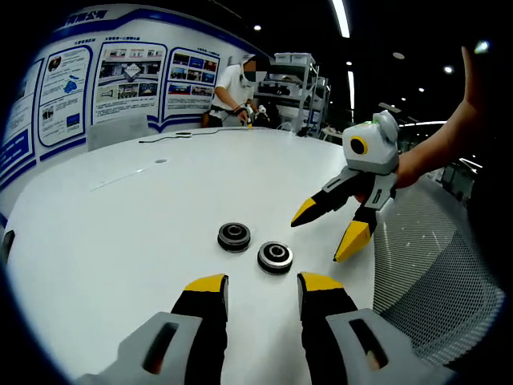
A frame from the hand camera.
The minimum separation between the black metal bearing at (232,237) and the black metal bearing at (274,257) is 0.8 inches.
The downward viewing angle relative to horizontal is 27°.
